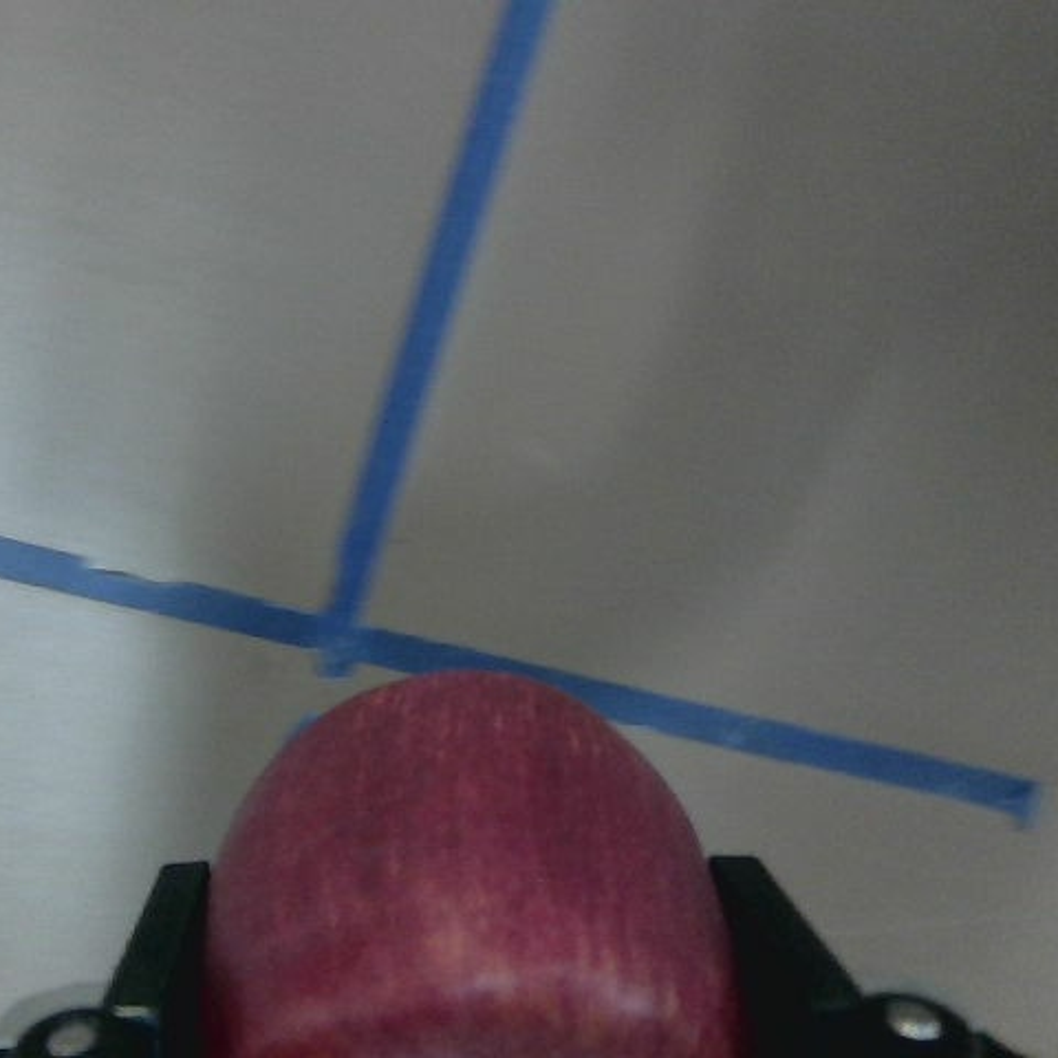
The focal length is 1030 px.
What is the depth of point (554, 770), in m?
0.139
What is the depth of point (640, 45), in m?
0.227
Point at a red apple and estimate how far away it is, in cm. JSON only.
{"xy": [461, 871], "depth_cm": 12.5}
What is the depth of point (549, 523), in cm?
26.3
